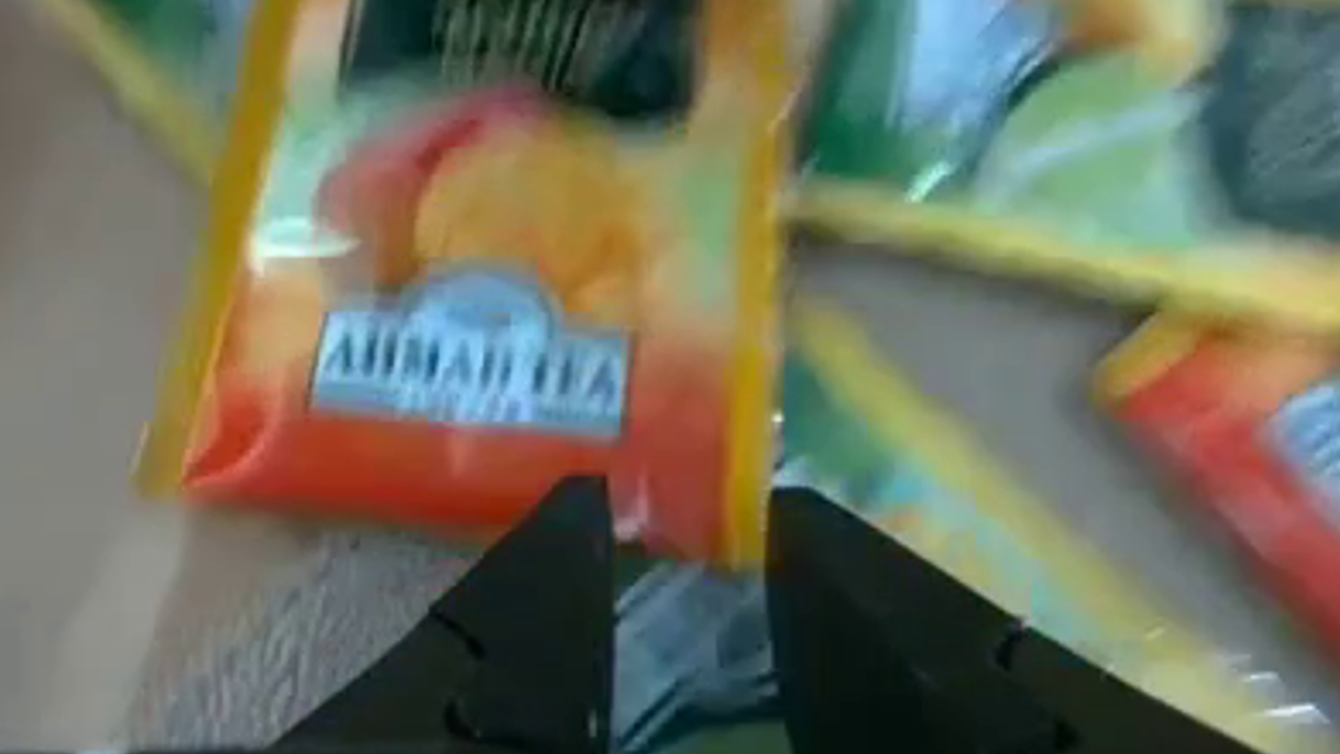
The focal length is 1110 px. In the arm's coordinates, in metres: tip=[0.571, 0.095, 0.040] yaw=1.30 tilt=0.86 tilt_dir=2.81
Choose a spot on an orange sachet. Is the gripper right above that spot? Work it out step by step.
Orange sachet: pixel (484, 275)
Going straight down, the gripper lands at: (696, 549)
Offset right in the image ~ -0.024 m
Offset up in the image ~ 0.030 m
Image right, in the arm's axes = (cos(yaw), sin(yaw)) = (cos(1.30), sin(1.30)) = (0.267, 0.964)
Image up, in the arm's axes = (-sin(yaw), cos(yaw)) = (-0.964, 0.267)
Move = offset right * image right + offset up * image up = -0.024 * (0.267, 0.964) + 0.030 * (-0.964, 0.267) = (-0.035, -0.015) m
New position = tip + move = (0.571, 0.095) + (-0.035, -0.015) = (0.536, 0.080) m
Length of the move = sqrt((-0.035)**2 + (-0.015)**2) = 0.038 m
Lined up (within 0.02 m)? 0.038 >= 0.02, so no
